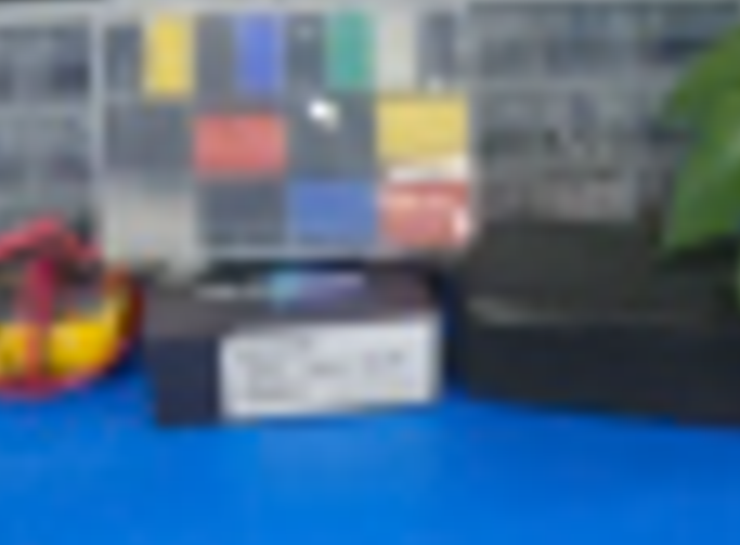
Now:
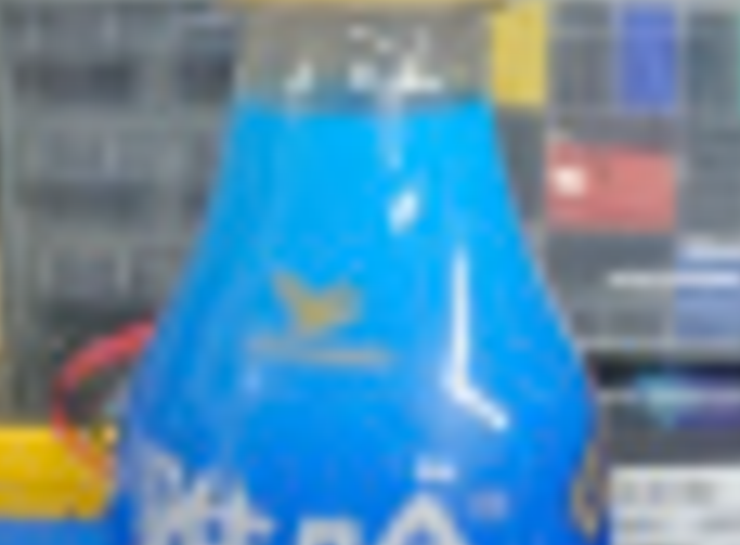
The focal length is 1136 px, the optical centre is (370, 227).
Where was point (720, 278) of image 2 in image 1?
[323, 203]
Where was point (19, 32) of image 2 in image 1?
out of view
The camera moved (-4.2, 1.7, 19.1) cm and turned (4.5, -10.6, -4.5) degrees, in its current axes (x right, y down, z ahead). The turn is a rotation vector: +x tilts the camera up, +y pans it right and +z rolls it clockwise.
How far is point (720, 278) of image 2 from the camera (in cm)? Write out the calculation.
Match in image 1: (323, 203)
Lens distortion: too large to triangulate
Depth by eye ≈ 39.4 cm
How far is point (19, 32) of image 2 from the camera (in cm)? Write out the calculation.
Match in image 1: out of view, so can't triangulate
Depth by eye ≈ 45.9 cm
